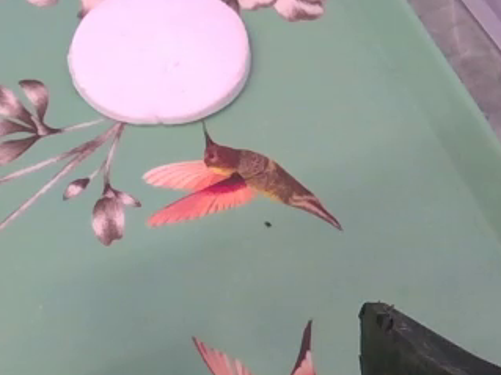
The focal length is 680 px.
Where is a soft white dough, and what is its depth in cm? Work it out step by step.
Location: (157, 54)
Edge pixels: (69, 54), (248, 54)
Size in the image = 248 - 69 = 179 px
Real size ~ 7.3 cm
Depth = focal length * real size / size in the image = 680 * 7.3 / 179 = 27.7 cm
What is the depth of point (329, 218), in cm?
24.6
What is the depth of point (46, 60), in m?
0.28
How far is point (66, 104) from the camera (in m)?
0.27
